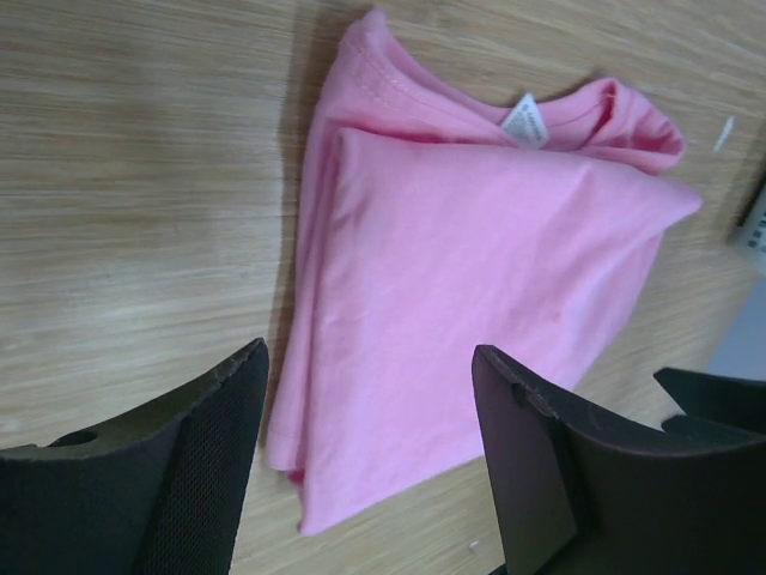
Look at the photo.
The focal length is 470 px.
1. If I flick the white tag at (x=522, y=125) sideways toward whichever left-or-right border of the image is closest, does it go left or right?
right
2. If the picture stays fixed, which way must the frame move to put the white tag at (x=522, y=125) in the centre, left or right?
right
